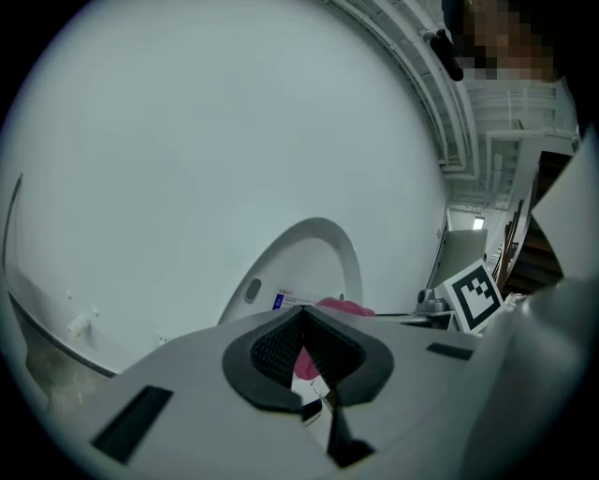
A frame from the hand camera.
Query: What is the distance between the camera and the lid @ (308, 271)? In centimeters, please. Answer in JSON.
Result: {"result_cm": 32.3}
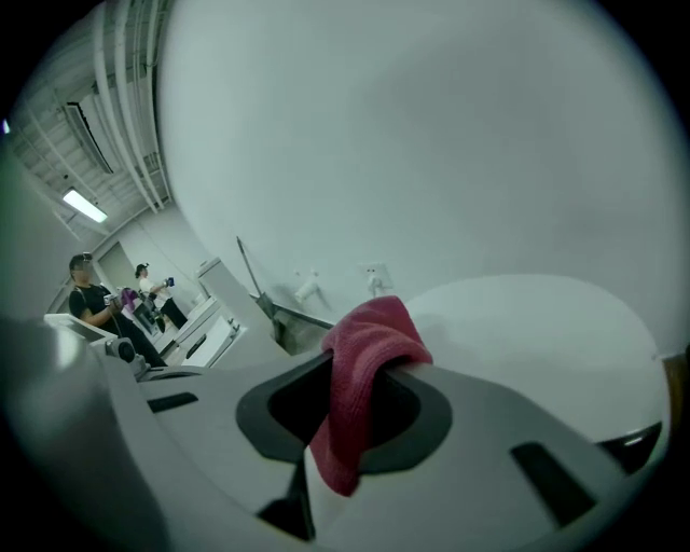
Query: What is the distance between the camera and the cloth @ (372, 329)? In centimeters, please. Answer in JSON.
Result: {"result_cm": 9.8}
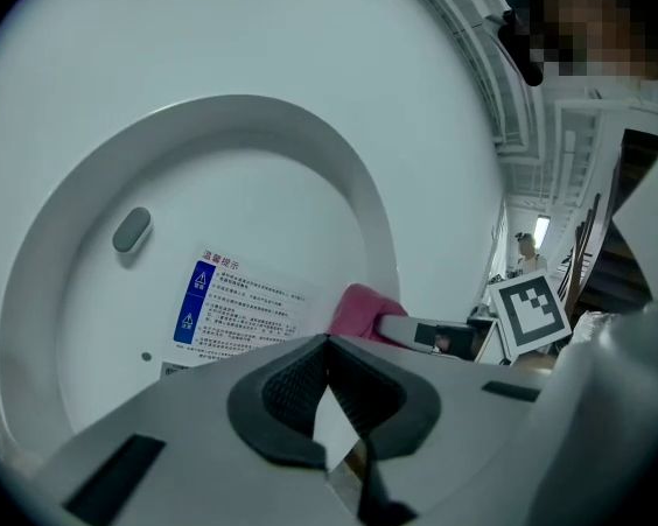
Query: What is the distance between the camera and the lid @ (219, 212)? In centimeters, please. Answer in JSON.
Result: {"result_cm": 14.2}
